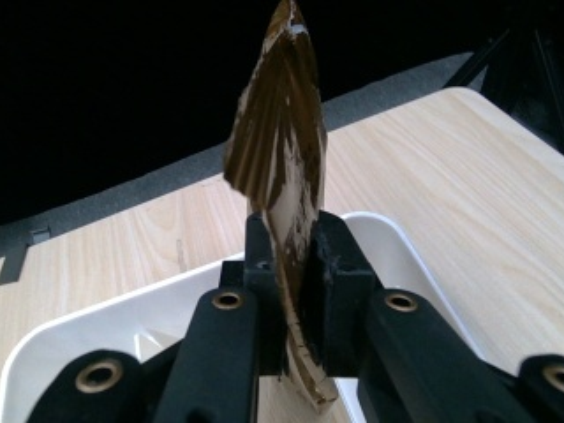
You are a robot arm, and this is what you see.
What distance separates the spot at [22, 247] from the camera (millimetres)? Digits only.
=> 377
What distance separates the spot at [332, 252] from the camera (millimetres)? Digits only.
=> 81
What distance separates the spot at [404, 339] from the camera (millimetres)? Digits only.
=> 62
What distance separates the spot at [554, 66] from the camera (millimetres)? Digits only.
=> 1059
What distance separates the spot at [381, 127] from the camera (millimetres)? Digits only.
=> 410
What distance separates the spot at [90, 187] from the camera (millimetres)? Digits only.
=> 1103
